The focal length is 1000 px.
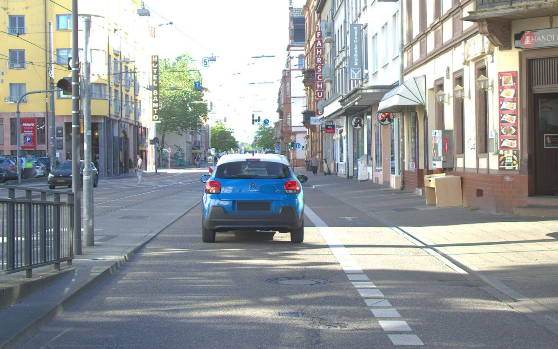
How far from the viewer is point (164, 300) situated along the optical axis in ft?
35.0

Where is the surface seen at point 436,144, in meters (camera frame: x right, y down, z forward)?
(4.88, -0.79, 30.58)

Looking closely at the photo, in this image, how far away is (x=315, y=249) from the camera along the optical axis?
15.9 metres

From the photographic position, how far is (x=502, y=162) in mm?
21864

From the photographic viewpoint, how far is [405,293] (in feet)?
36.8

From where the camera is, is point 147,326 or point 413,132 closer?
point 147,326

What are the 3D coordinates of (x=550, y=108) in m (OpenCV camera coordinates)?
(5.96, -1.35, 21.70)

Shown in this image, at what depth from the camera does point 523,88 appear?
21130 mm

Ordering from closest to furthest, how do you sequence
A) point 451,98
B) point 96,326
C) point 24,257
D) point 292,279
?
point 96,326 → point 24,257 → point 292,279 → point 451,98

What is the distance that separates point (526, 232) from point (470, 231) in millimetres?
1122

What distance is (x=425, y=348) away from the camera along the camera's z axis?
318 inches

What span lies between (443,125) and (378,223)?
9756 mm

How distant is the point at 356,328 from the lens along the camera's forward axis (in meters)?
9.07

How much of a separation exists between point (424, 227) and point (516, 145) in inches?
119

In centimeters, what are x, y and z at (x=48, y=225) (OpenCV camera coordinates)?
(-259, 61, 1127)

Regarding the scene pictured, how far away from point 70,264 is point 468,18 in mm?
15386

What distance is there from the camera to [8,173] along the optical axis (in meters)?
59.0

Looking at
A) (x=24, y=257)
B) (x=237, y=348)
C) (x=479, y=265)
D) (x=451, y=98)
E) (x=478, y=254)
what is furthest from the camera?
(x=451, y=98)

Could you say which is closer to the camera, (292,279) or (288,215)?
(292,279)

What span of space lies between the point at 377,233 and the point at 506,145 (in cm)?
429

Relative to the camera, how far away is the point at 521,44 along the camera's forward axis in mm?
21091

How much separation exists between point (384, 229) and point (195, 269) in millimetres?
6890

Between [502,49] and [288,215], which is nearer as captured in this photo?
[288,215]
